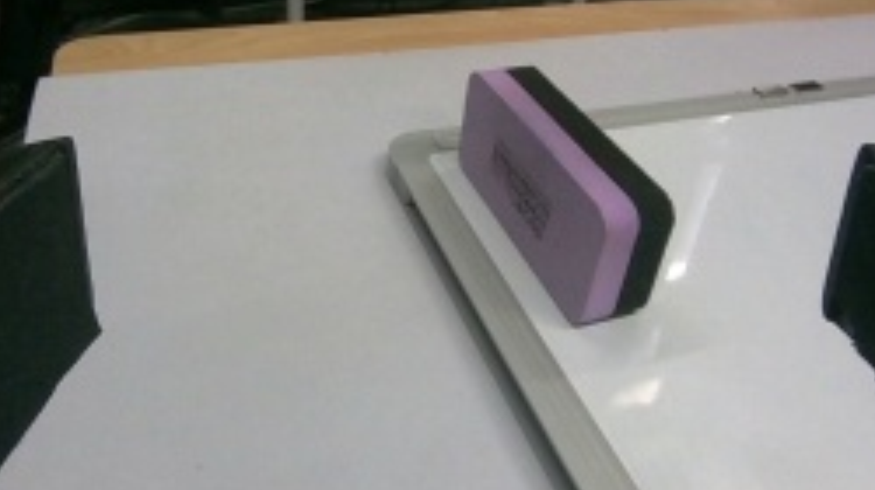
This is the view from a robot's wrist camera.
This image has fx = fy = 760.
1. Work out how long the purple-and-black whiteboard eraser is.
around 110 mm
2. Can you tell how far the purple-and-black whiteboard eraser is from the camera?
around 252 mm
